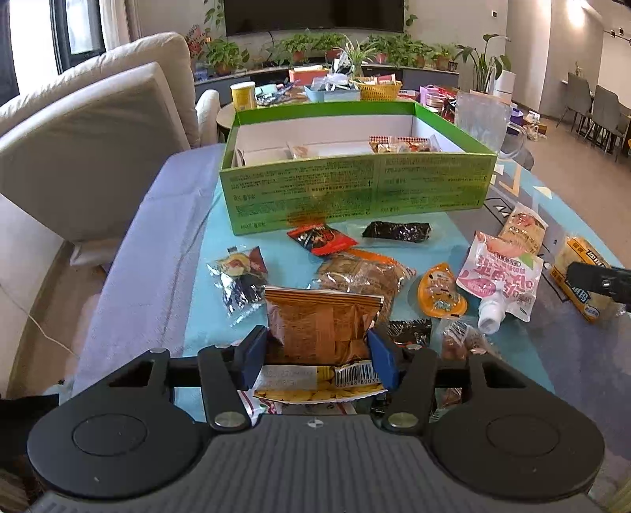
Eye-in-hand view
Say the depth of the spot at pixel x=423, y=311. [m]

0.189

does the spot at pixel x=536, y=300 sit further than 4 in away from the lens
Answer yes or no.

yes

